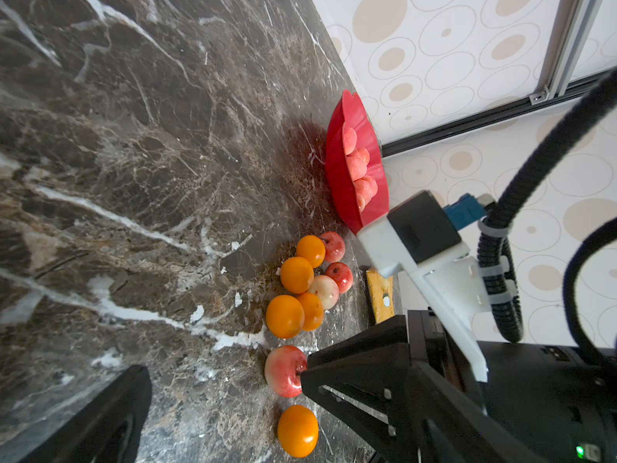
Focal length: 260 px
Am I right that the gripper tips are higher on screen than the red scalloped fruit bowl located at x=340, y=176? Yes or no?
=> no
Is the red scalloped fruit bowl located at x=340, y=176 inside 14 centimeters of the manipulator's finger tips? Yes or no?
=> no
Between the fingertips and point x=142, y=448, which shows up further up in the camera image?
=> the fingertips
